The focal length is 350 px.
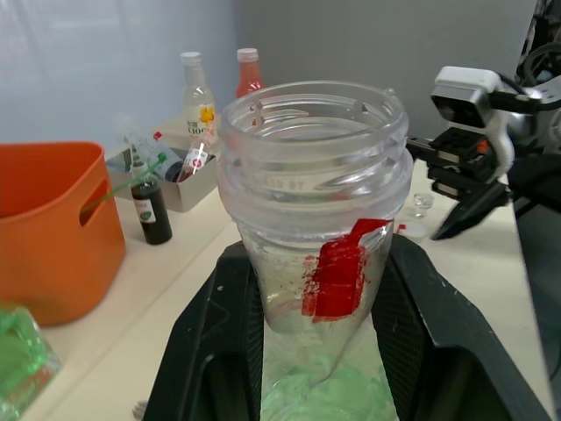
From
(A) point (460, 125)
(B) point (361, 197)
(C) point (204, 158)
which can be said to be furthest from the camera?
(C) point (204, 158)

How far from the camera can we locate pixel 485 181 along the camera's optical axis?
0.298 m

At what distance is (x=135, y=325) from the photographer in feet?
1.229

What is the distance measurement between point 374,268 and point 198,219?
48.9cm

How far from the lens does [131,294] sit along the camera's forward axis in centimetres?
41.4

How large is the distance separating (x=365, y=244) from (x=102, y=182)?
41.6 centimetres

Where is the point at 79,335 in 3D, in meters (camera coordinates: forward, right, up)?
(0.365, -0.214, -0.133)

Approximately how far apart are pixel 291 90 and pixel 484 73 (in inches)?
9.55

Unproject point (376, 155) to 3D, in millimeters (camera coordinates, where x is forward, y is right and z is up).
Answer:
(61, 17, 10)

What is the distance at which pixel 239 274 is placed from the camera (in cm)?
7.0

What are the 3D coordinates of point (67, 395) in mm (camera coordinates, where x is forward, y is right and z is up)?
(313, -195, -169)

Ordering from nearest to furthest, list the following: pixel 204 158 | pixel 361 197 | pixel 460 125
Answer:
pixel 361 197
pixel 460 125
pixel 204 158

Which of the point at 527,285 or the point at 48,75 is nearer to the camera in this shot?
the point at 527,285

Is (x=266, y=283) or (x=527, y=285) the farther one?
(x=527, y=285)

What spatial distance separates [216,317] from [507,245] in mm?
499

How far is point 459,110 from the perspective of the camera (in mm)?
271

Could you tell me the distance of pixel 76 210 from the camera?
0.338m

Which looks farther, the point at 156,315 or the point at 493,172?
the point at 156,315

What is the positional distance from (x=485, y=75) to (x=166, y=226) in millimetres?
403

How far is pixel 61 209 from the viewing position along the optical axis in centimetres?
32.0

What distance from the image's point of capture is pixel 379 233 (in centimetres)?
6.6

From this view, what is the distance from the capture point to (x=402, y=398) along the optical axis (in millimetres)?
68

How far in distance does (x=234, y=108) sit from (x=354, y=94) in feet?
0.086
